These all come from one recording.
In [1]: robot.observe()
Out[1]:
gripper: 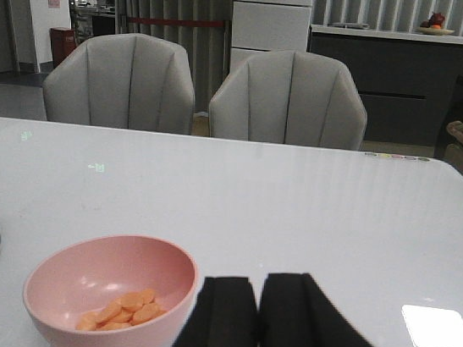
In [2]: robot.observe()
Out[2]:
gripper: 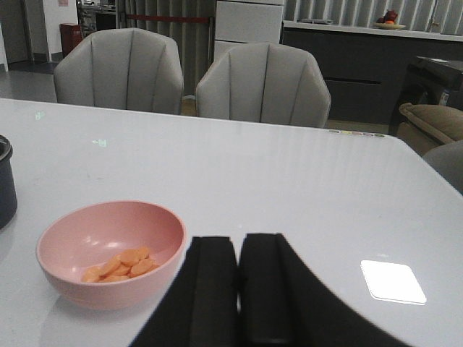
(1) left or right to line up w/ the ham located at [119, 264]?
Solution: Left.
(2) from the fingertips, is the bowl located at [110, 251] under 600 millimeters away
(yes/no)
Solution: Yes.
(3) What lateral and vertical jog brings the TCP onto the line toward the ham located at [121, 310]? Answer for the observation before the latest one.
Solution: Left by 116 millimeters, then down by 153 millimeters.
